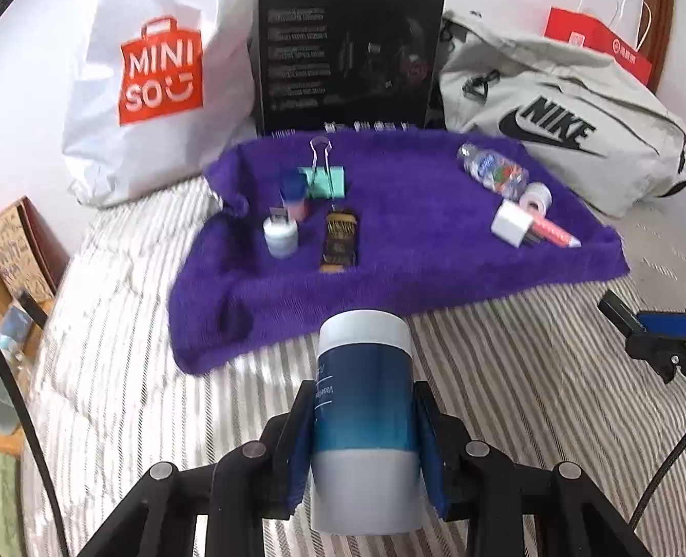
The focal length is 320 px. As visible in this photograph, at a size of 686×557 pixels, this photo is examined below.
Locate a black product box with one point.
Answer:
(349,50)

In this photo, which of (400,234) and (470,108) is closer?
(400,234)

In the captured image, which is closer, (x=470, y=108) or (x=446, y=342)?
(x=446, y=342)

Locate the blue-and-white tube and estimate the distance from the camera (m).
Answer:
(364, 415), 0.086 m

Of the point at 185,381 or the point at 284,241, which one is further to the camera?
the point at 284,241

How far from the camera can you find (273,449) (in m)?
0.08

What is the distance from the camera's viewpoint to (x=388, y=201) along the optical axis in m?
0.27

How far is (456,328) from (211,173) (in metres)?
0.24

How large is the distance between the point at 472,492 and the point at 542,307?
18.6cm

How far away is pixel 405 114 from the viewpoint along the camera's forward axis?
0.37 meters

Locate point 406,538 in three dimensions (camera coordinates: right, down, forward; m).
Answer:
(0.028, 0.119, 0.107)

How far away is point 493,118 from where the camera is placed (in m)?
0.33

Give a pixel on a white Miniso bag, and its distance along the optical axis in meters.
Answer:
(158,81), 0.210 meters

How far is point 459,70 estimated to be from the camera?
33.1 cm

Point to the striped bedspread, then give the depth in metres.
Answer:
[522,388], 0.158 metres

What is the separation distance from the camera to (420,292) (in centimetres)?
18.3

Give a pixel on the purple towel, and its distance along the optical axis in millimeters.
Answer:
(421, 271), 173 millimeters

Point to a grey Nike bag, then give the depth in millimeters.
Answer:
[564, 127], 280 millimeters

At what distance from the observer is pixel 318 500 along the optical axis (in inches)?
3.02

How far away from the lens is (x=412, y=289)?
180 mm

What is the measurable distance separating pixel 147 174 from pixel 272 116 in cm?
15.8

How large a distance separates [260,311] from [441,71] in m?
0.39

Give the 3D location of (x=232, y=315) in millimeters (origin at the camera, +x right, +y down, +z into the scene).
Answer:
(-59, 19, 161)
